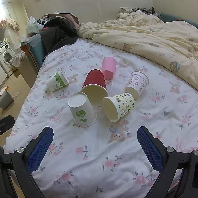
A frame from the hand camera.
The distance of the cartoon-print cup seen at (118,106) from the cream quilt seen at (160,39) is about 55.5 centimetres.
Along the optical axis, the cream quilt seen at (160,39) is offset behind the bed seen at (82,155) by 26.2 centimetres.
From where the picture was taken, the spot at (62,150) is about 24.7 centimetres away.
